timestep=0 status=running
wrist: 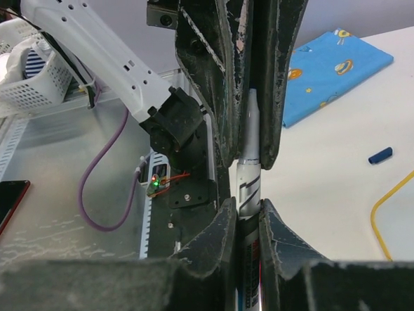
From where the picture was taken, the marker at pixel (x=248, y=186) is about 119 mm away.
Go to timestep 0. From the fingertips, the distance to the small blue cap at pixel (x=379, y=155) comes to 407 mm.
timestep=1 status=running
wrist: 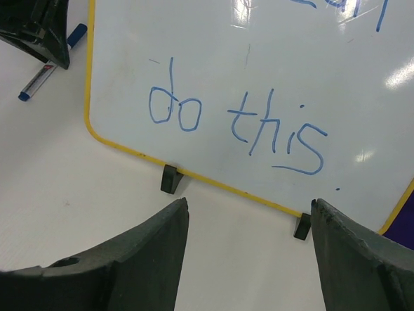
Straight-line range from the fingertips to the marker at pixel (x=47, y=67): 391 mm.
